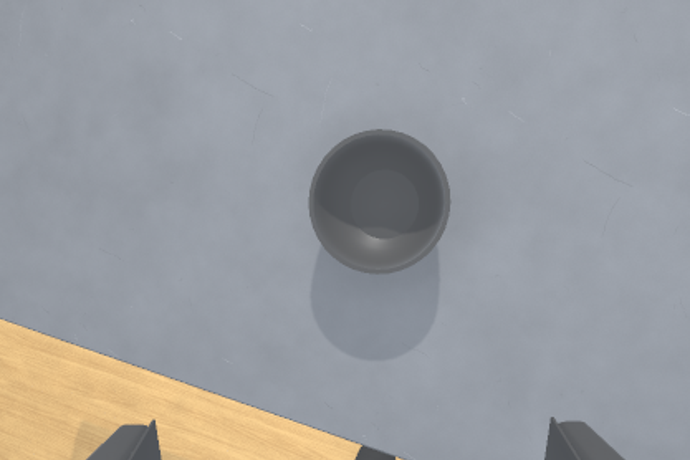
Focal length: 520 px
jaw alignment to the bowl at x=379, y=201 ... 0.8 in right, 0.0 in up
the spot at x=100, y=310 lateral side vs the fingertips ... left
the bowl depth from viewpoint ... 13.8 in
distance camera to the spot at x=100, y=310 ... 16.0 in
